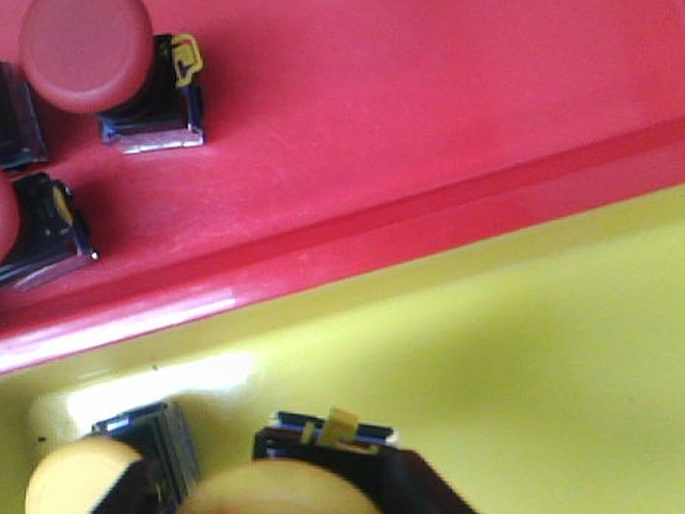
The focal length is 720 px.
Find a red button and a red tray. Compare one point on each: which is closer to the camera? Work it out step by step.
Red button: at (88, 38), depth ≈ 19.9 cm
Red tray: at (392, 123), depth ≈ 26.8 cm
Comparison: 19.9 < 26.8
Closer: red button
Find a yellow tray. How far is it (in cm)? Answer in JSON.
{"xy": [554, 361], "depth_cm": 26.6}
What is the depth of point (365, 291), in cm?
26.9
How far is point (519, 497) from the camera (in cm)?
26.7
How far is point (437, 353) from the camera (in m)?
0.27
